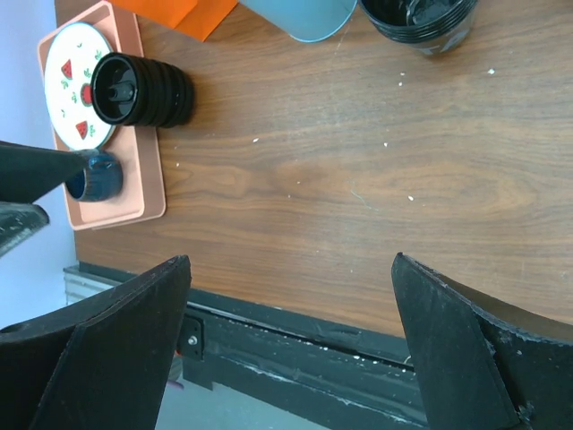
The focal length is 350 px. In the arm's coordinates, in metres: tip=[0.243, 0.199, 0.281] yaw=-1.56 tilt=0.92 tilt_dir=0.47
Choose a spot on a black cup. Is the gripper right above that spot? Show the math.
Black cup: pixel (136, 90)
Where the gripper would land: (418, 219)
Offset right in the image: about -0.325 m
Offset up in the image: about 0.159 m
Image right, in the arm's axes = (cos(yaw), sin(yaw)) = (cos(-1.56), sin(-1.56)) = (0.011, -1.000)
Image up, in the arm's axes = (-sin(yaw), cos(yaw)) = (1.000, 0.011)
Move = offset right * image right + offset up * image up = -0.325 * (0.011, -1.000) + 0.159 * (1.000, 0.011) = (0.155, 0.327) m
Goal = tip + move = (0.243, 0.199) + (0.155, 0.327) = (0.398, 0.526) m
Length of the move = sqrt(0.155^2 + 0.327^2) = 0.362 m
Lined up (within 0.02 m)? 0.362 >= 0.02, so no
